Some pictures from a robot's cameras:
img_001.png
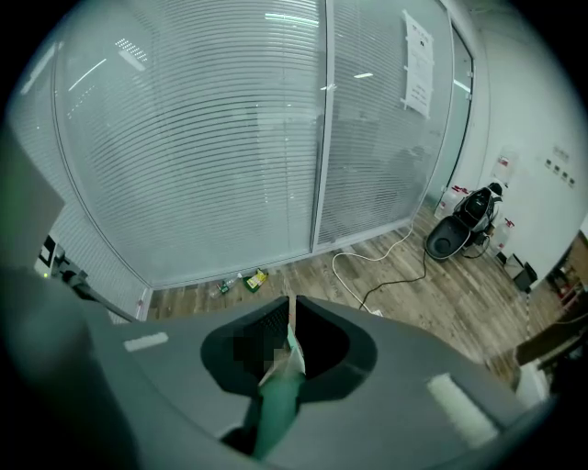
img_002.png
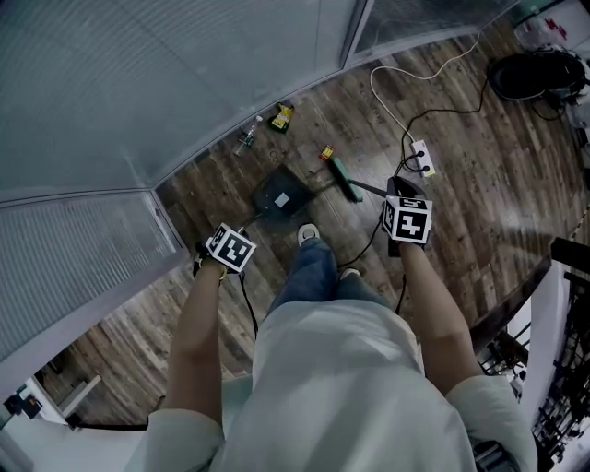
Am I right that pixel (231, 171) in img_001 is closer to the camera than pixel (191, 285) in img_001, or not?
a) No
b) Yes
b
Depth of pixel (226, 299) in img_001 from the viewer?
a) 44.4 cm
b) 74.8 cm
b
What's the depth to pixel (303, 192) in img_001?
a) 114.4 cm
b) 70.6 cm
b
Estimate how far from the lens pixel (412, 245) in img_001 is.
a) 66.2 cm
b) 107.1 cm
b
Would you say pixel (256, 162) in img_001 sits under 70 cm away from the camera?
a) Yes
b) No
a
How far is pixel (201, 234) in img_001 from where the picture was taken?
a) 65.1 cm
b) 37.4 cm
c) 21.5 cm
a
